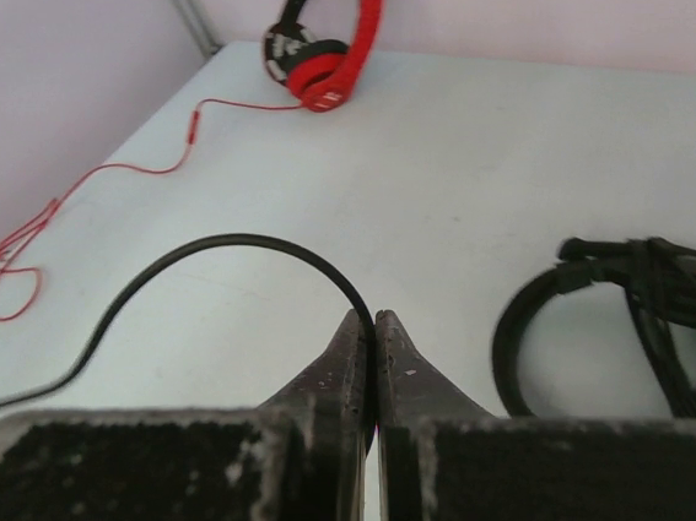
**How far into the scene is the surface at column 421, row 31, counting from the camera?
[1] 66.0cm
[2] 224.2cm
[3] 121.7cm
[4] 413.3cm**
[1] 66.0cm

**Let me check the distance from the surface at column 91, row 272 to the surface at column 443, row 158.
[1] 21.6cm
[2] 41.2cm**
[2] 41.2cm

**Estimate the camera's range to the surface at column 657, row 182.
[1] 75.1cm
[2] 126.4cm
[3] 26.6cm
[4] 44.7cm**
[4] 44.7cm

